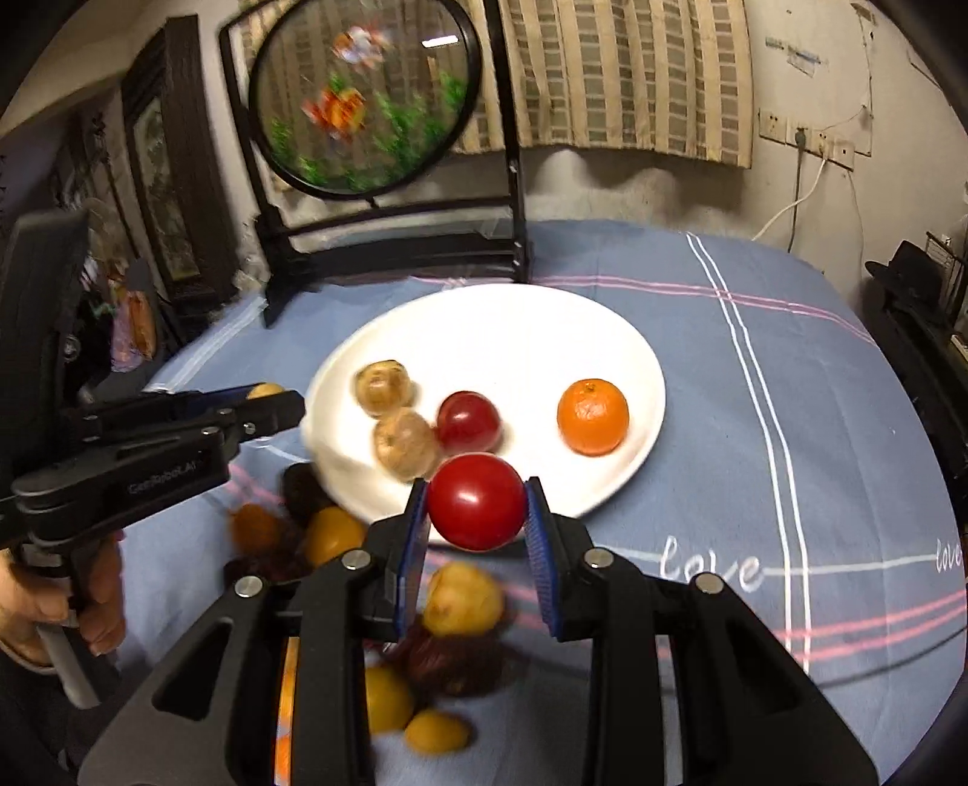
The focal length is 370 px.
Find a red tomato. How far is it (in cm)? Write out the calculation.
Pixel: (475, 495)
Endpoints: (427, 502), (526, 502)
Span in pixels = 526 - 427 = 99 px
Real span: about 2.9 cm
Depth = focal length * real span / span in pixels = 370 * 2.9 / 99 = 10.8 cm
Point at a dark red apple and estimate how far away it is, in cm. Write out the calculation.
Pixel: (469, 421)
Endpoints: (436, 424), (499, 419)
Span in pixels = sqrt((499 - 436)^2 + (424 - 419)^2) = 63 px
Real span: about 3.8 cm
Depth = focal length * real span / span in pixels = 370 * 3.8 / 63 = 22.3 cm
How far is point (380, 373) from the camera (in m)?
0.26
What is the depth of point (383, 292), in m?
0.44
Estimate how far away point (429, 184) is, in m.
0.97
